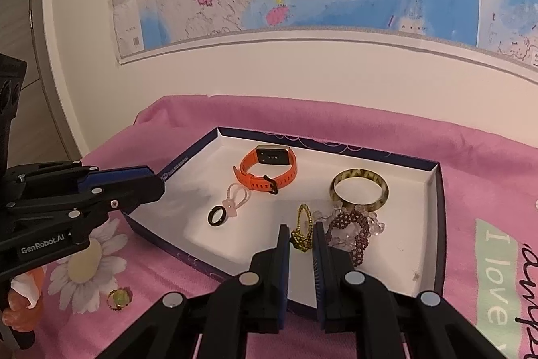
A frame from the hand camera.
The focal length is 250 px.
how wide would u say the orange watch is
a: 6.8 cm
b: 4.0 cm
a
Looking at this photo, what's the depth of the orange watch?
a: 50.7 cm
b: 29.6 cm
b
